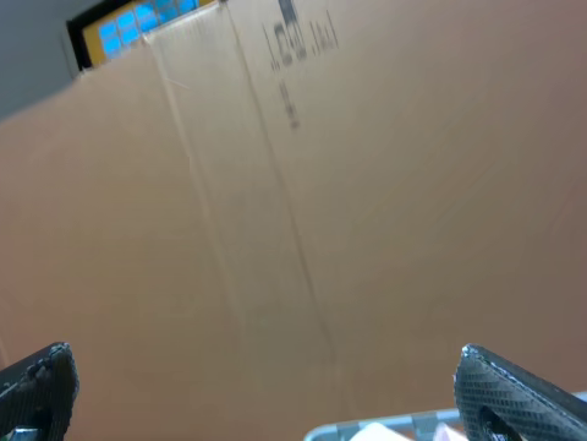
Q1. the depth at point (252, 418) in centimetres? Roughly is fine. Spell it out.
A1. seventy-one centimetres

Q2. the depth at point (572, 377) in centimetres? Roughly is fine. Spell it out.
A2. fifty-seven centimetres

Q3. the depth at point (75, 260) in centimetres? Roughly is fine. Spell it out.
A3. seventy-eight centimetres

